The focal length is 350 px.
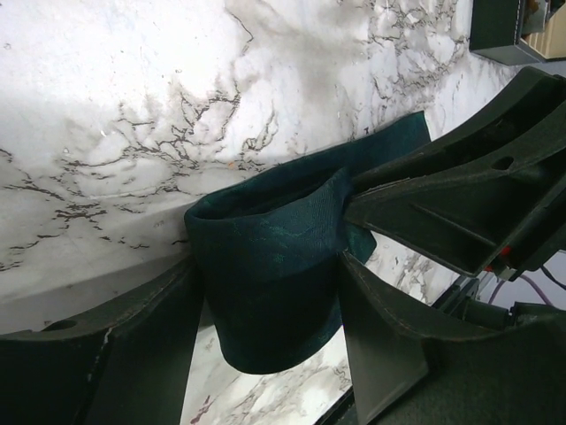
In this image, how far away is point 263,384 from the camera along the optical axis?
7.94 inches

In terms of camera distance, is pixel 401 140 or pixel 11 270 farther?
pixel 401 140

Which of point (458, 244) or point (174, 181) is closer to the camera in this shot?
point (174, 181)

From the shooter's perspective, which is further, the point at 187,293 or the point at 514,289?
the point at 514,289

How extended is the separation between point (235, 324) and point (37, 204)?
0.079 metres

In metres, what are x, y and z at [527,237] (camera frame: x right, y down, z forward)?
(0.128, 0.011, 0.181)

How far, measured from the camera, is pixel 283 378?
216 millimetres

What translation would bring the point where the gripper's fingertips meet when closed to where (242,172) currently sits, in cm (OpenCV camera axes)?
(-1.4, -4.0, 1.5)

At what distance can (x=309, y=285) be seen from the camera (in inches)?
5.47

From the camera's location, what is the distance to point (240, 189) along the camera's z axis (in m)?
0.160

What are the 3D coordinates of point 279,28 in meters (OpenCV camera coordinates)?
(-0.003, -0.091, 0.168)

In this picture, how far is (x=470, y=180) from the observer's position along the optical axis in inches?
6.51

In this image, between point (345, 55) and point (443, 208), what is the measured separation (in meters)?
0.110

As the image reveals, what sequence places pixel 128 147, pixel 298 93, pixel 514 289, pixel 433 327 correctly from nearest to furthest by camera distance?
pixel 433 327 → pixel 128 147 → pixel 298 93 → pixel 514 289

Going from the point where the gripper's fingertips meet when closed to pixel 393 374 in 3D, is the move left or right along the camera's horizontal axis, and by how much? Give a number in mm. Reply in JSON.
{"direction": "right", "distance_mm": 30}

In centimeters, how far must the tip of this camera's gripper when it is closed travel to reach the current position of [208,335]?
5.0

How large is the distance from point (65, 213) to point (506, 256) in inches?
8.11

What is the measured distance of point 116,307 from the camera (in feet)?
0.289

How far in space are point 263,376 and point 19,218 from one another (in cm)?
15.1

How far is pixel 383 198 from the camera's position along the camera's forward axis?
18.3 cm

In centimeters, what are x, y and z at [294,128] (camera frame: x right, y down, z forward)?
(0.5, -4.7, 18.8)

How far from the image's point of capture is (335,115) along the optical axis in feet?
0.705

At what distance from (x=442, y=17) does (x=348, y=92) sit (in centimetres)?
18.2

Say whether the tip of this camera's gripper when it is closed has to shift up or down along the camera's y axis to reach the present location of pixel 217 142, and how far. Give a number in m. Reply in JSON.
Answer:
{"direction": "up", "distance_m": 0.051}

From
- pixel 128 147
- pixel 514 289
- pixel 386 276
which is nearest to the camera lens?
pixel 128 147

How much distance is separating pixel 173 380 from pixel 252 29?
0.145 meters

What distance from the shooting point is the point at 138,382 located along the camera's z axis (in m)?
0.081
